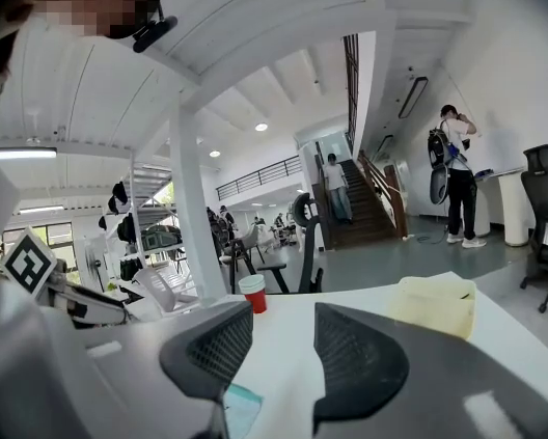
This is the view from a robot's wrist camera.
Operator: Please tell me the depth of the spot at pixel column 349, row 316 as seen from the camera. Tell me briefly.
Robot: About 0.06 m.
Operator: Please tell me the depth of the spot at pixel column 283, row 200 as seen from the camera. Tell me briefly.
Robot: About 5.40 m.
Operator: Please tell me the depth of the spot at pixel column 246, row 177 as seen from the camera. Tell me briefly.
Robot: About 5.93 m.
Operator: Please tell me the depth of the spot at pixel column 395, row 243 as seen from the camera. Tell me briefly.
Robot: About 2.09 m.
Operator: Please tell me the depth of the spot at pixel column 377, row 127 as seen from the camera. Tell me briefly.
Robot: About 2.77 m.
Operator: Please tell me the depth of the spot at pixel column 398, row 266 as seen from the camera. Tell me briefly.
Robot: About 1.38 m.
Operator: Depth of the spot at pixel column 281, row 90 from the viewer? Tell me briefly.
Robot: About 3.44 m.
